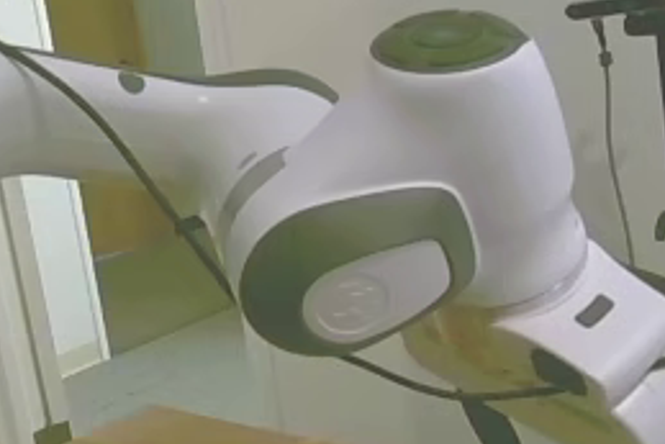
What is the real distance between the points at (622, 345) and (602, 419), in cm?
5.9
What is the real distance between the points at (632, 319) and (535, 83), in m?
0.131
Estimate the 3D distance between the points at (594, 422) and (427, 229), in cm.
16.4
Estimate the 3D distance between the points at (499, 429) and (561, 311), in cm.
17.4
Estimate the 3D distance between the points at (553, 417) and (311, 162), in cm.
21.5
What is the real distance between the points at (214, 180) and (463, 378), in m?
0.211
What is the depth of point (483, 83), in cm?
43.2
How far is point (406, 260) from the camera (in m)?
0.446
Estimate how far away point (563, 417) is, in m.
0.552
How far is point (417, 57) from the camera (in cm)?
43.8
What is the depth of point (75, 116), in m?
0.496
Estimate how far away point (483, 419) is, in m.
0.652
